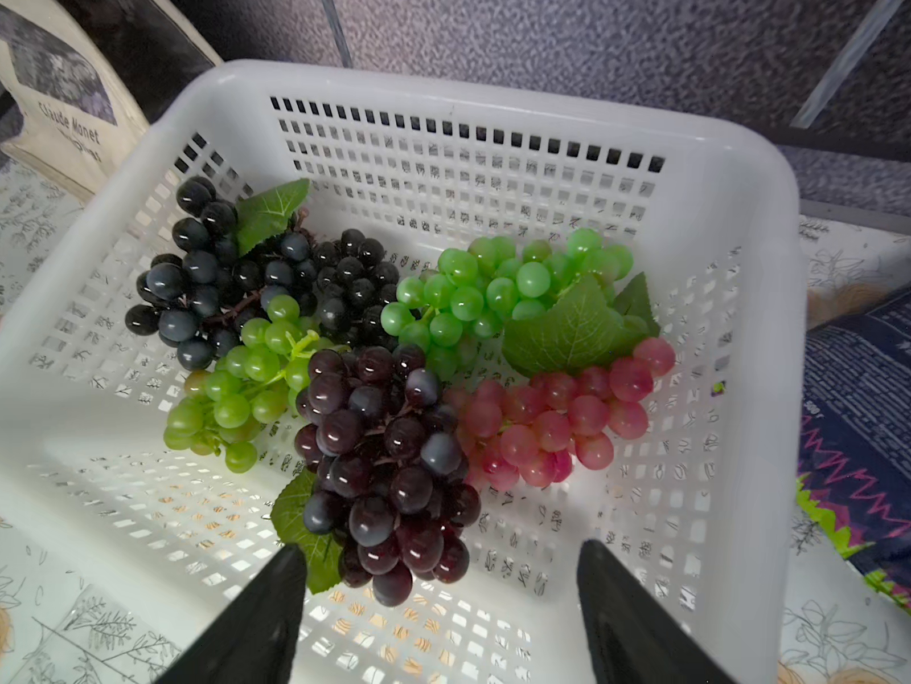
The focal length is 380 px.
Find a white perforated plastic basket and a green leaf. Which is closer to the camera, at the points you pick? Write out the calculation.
White perforated plastic basket: at (433, 165), depth ≈ 25.4 cm
Green leaf: at (319, 547), depth ≈ 17.4 cm
Comparison: 17.4 < 25.4
Answer: green leaf
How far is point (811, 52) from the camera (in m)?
0.231
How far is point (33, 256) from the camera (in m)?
0.376
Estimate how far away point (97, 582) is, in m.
0.145
